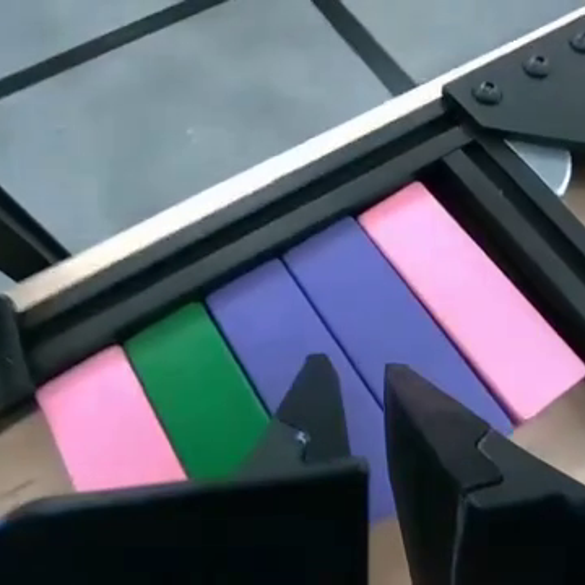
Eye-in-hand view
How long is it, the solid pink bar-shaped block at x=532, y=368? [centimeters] 7.3 cm
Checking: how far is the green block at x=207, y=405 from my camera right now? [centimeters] 13.7 cm
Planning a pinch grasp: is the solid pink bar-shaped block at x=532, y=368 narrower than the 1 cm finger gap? no
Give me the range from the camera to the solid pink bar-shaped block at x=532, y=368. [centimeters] 13.8 cm
